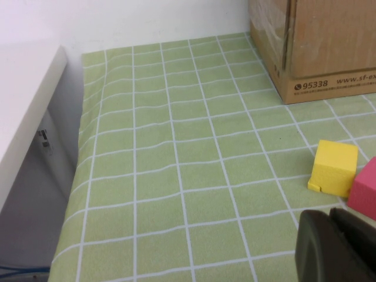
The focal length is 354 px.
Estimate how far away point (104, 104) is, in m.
0.511
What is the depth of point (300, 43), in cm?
39.7
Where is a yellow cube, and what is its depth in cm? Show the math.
Pixel: (334, 168)
Edge pixels: (328, 193), (340, 142)
Apparent size = √((340 − 328)² + (193 − 142)²) = 52 px
Real size ≈ 5.1 cm
Depth = focal length × real size / apparent size = 354 × 5.1 / 52 = 34.7 cm
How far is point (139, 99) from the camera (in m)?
0.512
